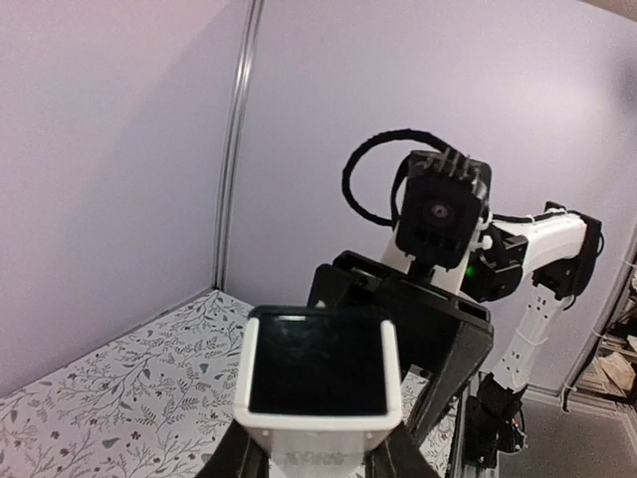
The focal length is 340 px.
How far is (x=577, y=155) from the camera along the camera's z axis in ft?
1.84

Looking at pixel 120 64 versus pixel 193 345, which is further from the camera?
pixel 193 345

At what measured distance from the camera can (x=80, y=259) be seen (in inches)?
21.16

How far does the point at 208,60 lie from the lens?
2.291ft

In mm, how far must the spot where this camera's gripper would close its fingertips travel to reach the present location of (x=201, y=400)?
555

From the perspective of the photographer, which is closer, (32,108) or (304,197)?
(32,108)

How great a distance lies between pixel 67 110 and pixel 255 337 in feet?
1.93

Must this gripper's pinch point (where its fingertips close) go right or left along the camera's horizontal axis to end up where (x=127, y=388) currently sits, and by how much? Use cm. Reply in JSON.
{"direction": "left", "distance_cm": 34.6}

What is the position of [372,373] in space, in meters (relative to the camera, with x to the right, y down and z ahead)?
(0.011, 0.026, 0.059)

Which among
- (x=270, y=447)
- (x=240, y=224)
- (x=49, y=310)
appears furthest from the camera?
(x=240, y=224)

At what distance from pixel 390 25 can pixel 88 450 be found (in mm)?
1001

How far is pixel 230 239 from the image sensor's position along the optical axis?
95.3 cm

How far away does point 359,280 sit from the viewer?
0.20 m

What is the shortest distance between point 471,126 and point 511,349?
0.45 meters

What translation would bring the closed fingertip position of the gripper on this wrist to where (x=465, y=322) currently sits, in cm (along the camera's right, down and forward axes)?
(7.9, -0.5, 7.1)

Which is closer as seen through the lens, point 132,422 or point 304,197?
point 132,422

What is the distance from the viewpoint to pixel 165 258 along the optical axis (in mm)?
768

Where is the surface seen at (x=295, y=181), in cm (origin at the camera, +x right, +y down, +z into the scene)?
(-5.0, -13.0, 83.5)

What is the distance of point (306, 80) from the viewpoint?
0.76 metres

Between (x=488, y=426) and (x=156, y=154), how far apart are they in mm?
866

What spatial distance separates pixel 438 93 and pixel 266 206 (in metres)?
0.51

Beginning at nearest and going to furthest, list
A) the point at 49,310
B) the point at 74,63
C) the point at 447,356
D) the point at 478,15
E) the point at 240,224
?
the point at 447,356 → the point at 74,63 → the point at 49,310 → the point at 478,15 → the point at 240,224

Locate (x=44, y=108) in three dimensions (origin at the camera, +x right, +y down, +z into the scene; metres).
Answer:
(-0.428, -0.199, 0.393)

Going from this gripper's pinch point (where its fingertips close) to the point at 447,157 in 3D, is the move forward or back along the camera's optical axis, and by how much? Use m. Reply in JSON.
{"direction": "forward", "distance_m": 0.041}

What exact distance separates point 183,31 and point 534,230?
727 millimetres

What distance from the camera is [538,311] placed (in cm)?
44.3

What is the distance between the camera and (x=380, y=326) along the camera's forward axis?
65 mm
